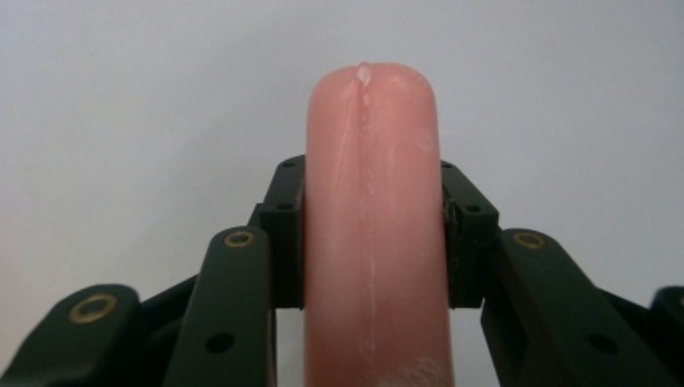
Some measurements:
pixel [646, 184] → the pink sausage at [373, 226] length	16.3 cm
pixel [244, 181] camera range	16.2 cm
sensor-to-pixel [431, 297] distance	7.7 cm
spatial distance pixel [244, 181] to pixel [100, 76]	9.5 cm
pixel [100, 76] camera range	17.6 cm
